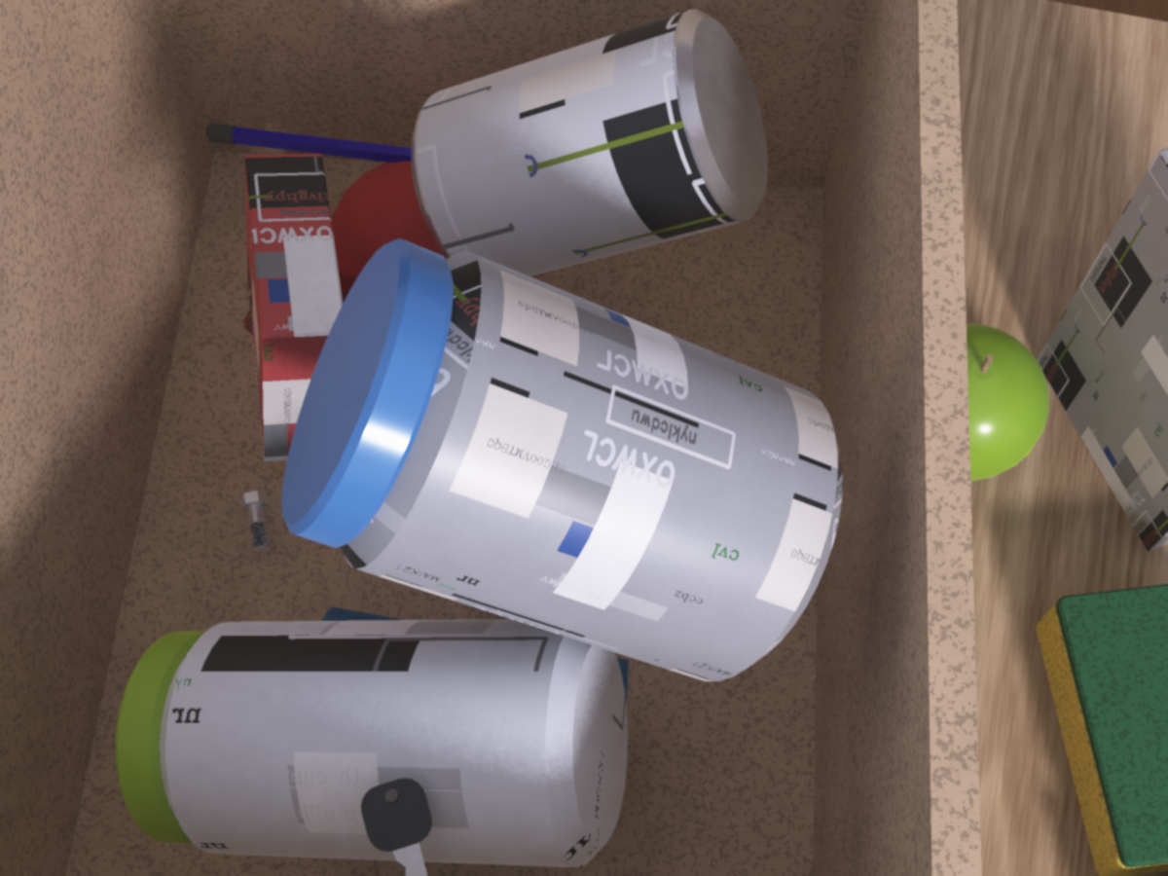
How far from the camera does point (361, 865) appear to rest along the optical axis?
1.880 feet

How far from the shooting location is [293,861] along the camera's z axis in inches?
22.59

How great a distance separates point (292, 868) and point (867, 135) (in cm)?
34.3

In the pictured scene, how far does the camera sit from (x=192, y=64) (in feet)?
2.112

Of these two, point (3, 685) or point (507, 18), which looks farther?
point (507, 18)

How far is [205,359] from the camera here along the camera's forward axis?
659 millimetres

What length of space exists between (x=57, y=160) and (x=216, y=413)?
0.511 ft

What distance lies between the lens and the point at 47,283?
51.7 centimetres

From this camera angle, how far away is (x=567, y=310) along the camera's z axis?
0.400m

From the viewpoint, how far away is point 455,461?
372 millimetres

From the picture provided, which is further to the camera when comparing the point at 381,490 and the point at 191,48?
the point at 191,48

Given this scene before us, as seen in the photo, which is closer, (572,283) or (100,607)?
(100,607)

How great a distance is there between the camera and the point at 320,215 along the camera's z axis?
0.538 m

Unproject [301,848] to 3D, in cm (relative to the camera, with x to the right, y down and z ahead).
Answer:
(-8.4, 12.2, 45.6)

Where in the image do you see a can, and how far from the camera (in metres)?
(594, 149), 0.512 metres

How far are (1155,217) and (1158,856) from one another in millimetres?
224

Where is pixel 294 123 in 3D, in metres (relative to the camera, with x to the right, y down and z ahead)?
(-0.127, -0.138, 0.677)

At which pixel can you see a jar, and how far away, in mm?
[563,465], 381 mm

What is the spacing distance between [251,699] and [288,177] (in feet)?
0.638
